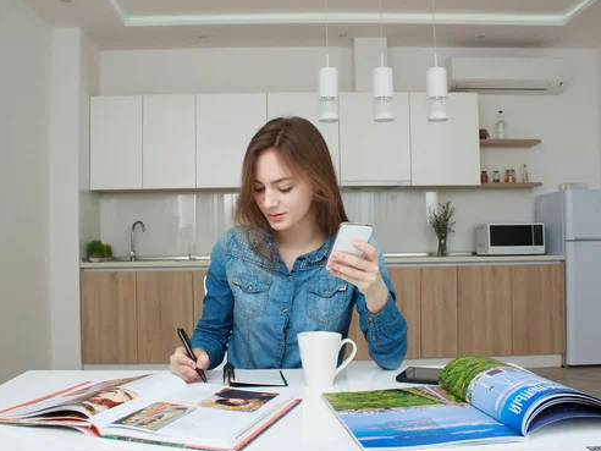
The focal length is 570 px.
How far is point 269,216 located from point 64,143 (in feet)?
11.1

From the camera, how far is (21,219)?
375 cm

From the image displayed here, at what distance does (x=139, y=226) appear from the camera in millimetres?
4777

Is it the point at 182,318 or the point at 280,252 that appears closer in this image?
the point at 280,252

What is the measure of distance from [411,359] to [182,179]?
2.24m

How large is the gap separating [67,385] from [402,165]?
3706 mm

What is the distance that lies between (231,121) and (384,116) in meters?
2.40

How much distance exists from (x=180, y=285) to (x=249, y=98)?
1562 mm

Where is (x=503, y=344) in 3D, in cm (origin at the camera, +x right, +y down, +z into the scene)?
(154, 90, 436)

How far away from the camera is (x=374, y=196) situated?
15.9 ft

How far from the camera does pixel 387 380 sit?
1.20 metres

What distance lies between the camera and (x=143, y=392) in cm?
99

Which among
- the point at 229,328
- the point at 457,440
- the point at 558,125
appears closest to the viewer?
the point at 457,440

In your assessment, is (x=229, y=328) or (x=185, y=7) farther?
(x=185, y=7)

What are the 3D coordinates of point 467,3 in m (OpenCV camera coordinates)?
(1.21, -1.62, 4.21)

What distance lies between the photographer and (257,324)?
146 centimetres

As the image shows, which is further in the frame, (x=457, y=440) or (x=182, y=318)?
(x=182, y=318)

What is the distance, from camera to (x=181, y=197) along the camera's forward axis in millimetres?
4793

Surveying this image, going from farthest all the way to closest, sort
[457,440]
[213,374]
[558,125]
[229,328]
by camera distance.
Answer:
1. [558,125]
2. [229,328]
3. [213,374]
4. [457,440]

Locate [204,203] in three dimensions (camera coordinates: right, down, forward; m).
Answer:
(-0.81, -0.19, 4.80)

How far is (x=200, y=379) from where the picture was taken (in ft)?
3.90

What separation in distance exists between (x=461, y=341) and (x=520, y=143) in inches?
68.8

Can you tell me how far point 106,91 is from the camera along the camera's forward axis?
4875mm
